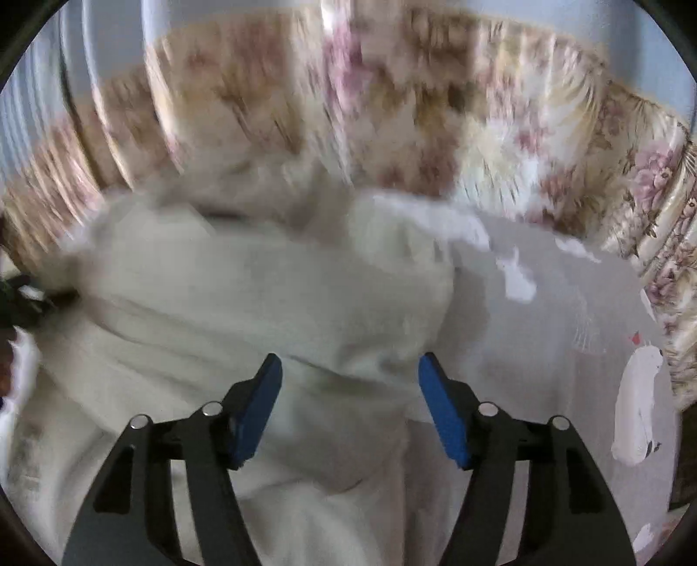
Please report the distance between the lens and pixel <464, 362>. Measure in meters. Close to 0.167 m.
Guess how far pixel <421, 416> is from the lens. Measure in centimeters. Somewhere near 14.6 cm.
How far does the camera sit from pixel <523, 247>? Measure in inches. Around 9.4 in.
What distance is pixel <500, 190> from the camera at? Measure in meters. 0.312 m or so.
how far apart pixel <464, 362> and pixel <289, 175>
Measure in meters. It's about 0.212 m.
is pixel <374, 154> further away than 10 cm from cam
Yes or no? Yes
